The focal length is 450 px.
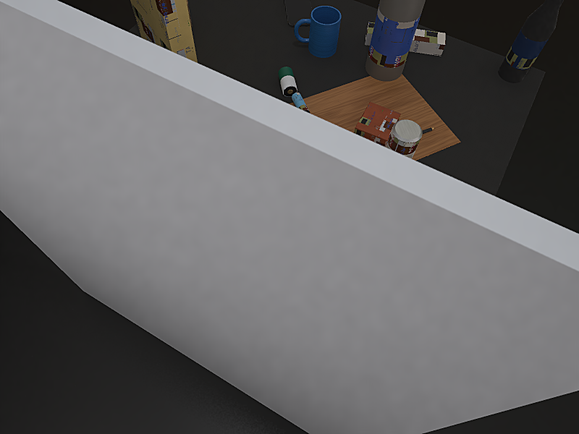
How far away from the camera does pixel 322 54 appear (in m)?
1.057

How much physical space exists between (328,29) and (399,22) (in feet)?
0.554

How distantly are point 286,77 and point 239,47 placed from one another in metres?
0.176

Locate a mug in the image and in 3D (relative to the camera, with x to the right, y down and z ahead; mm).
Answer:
[320,32], at (71, -415, 1007)

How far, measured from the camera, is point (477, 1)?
2.295 metres

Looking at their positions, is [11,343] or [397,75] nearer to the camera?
[397,75]

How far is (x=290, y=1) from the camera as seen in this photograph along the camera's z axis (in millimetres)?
1156

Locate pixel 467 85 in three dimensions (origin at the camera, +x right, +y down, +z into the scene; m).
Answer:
(0.413, -0.304, 1.034)

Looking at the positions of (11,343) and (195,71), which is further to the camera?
(11,343)

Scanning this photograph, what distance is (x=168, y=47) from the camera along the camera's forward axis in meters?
0.927

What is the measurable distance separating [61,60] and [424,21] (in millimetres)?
2235

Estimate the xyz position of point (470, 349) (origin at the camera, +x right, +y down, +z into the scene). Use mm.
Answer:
(131, 96, 323)

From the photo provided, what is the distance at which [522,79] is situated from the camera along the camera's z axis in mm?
1044

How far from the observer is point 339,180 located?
0.806 ft

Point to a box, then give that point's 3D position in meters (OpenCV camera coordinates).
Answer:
[376,124], at (0.181, -0.193, 0.927)

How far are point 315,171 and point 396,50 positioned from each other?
0.807 m

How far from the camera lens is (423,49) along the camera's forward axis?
1.073 metres

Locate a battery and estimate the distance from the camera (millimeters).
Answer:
(287, 81), 976 millimeters

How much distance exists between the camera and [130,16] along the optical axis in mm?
2142
